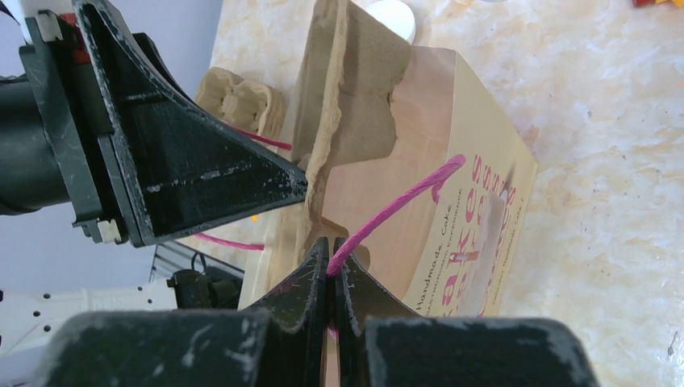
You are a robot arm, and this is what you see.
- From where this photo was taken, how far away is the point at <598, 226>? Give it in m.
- 0.351 meters
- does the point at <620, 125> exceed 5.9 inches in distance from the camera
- Yes
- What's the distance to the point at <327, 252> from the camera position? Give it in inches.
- 4.9 inches
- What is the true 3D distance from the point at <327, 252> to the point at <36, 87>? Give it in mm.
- 124 millimeters
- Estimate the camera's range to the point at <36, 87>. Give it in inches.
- 5.0 inches
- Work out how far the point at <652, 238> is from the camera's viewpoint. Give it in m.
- 0.327 meters
